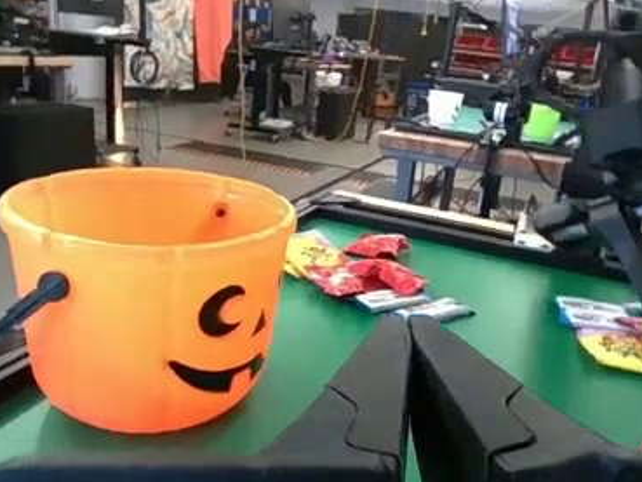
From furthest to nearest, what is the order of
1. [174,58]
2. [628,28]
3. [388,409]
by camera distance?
[174,58], [628,28], [388,409]

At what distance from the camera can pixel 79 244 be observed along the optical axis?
28.3cm

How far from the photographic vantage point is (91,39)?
3914 millimetres

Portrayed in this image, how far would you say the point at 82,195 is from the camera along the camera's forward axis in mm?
413

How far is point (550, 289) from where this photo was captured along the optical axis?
63.4 centimetres

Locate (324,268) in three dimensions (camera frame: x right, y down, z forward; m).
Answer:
(0.005, 0.030, 0.607)

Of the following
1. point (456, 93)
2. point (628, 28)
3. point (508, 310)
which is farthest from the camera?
point (456, 93)

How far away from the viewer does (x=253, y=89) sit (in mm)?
5828

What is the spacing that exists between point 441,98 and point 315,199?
64.72 inches

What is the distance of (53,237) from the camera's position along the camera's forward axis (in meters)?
0.286

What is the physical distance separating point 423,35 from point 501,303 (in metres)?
5.282

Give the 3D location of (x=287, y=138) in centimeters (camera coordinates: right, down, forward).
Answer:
(-33.2, -106.3, 590.0)

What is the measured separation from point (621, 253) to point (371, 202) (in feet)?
1.703

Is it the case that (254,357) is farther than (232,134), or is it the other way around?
(232,134)

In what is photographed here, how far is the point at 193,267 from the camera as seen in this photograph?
0.963 feet

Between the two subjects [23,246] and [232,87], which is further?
[232,87]

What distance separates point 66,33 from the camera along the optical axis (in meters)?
3.775

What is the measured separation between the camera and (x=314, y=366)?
0.445 meters

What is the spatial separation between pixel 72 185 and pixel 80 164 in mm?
3503

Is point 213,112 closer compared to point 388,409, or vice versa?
point 388,409

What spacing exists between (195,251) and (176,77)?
200.79 inches

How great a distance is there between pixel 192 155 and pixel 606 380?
471.7 centimetres

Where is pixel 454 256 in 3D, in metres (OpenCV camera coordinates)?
(0.174, 0.020, 0.719)
